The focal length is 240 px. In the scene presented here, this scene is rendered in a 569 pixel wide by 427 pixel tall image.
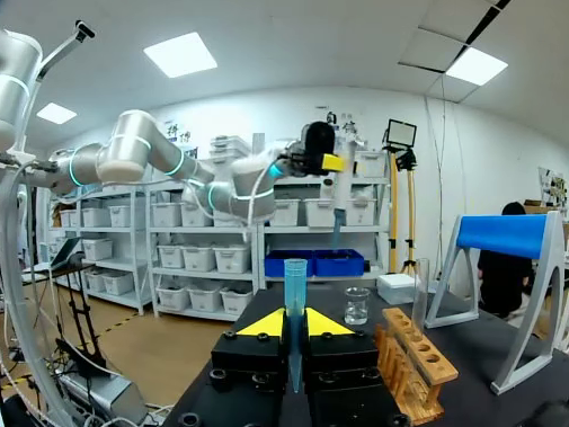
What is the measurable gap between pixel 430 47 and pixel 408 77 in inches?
24.10

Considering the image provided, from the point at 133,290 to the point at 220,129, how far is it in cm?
232.5

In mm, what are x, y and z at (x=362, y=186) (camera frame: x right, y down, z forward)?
(723, -258, 2133)

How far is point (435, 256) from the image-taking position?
7.697 ft

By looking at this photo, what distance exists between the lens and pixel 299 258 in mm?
2244

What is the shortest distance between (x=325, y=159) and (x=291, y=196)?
6.726ft

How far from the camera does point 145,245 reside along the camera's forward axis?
8.356ft

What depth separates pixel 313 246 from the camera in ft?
8.28

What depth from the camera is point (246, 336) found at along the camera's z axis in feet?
0.34

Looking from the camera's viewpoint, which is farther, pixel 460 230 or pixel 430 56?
pixel 430 56

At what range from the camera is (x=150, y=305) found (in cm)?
240.3

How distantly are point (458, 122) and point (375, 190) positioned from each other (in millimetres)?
1706

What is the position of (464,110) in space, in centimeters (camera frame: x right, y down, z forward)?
(246.6, -147.2, 236.6)

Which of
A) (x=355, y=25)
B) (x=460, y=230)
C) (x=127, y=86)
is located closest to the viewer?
(x=460, y=230)

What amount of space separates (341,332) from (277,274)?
192.5 centimetres

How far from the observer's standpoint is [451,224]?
2.35m

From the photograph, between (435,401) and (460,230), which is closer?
(435,401)

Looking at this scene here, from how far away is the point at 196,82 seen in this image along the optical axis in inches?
94.31

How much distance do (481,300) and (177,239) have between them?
3.12m

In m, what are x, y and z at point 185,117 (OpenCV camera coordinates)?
(-1.308, -1.263, 2.756)

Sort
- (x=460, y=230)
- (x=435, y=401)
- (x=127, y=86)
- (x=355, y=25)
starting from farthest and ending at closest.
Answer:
(x=127, y=86) → (x=355, y=25) → (x=460, y=230) → (x=435, y=401)

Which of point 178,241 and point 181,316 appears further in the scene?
point 178,241

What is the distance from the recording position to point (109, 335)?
1.55m
